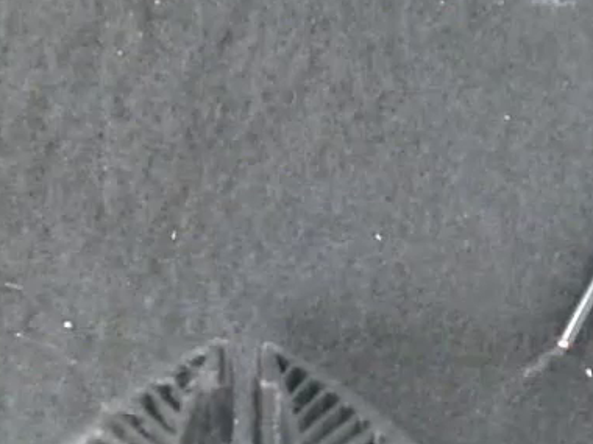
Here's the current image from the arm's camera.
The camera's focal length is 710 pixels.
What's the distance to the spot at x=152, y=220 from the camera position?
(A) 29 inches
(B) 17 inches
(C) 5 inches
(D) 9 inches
C
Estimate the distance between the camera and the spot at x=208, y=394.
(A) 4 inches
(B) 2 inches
A
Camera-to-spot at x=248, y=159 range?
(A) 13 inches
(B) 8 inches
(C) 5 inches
C
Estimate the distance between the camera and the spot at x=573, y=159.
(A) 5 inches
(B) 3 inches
A
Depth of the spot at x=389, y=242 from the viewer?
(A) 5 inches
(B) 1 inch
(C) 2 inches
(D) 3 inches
A
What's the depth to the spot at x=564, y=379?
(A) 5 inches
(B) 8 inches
A
